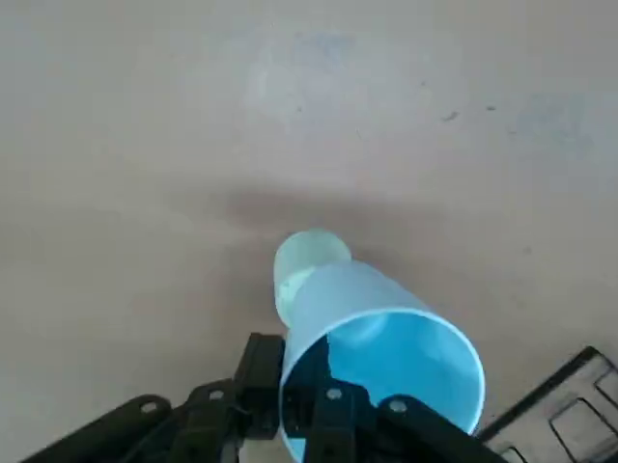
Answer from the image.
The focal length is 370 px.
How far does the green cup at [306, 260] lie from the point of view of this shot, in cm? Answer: 28.6 cm
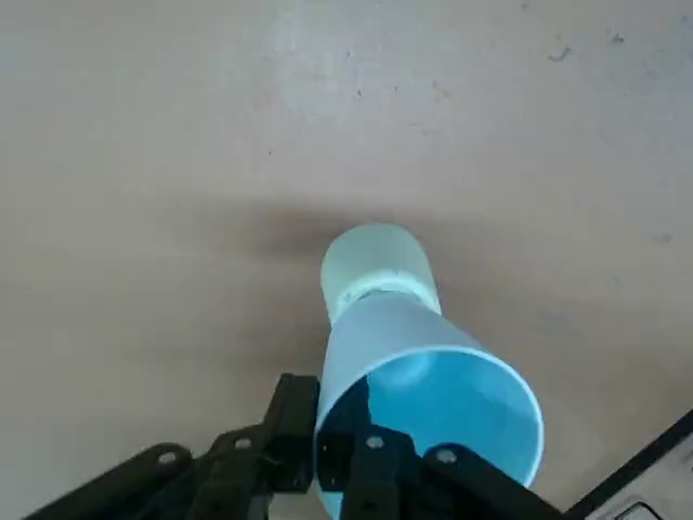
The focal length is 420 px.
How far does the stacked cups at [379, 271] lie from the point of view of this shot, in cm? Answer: 20.9 cm
